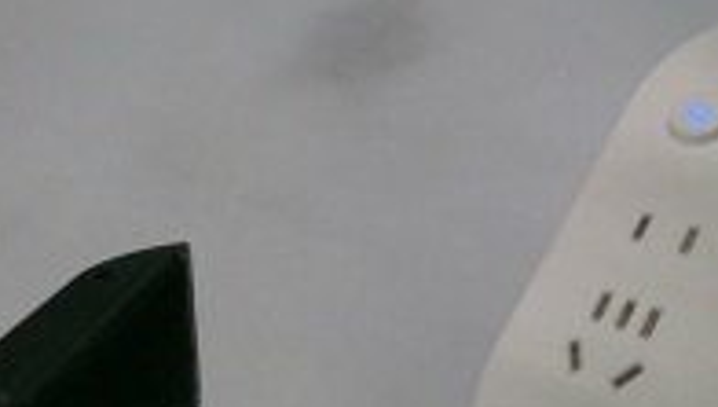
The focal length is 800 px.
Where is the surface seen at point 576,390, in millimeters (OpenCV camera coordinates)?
(50, 43, 177)

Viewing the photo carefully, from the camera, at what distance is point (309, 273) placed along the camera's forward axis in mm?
274

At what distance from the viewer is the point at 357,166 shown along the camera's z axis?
11.50 inches

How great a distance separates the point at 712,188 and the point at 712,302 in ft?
0.105

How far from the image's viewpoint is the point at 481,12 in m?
0.307

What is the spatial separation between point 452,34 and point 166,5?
0.564ft

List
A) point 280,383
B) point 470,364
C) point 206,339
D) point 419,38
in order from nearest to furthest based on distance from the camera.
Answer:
1. point 470,364
2. point 280,383
3. point 206,339
4. point 419,38

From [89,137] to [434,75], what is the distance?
0.559 feet

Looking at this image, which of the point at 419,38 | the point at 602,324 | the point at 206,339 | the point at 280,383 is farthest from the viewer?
the point at 419,38

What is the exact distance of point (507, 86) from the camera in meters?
0.280

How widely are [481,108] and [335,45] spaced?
8.3cm

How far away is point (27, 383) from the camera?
6.9 centimetres

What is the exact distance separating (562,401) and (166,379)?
114mm

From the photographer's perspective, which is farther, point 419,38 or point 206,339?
point 419,38

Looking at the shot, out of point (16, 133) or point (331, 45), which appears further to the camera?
point (16, 133)

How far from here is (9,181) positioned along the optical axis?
1.270ft

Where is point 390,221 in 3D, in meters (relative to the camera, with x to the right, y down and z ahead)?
(0.011, 0.006, 0.270)

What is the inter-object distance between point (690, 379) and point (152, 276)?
12.7cm

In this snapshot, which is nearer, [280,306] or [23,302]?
[280,306]

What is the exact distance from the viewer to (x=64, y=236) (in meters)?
0.345

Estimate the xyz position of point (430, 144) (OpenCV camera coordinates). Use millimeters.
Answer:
(26, -21, 281)

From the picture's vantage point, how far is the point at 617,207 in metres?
0.200

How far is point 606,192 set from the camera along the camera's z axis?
20.4cm
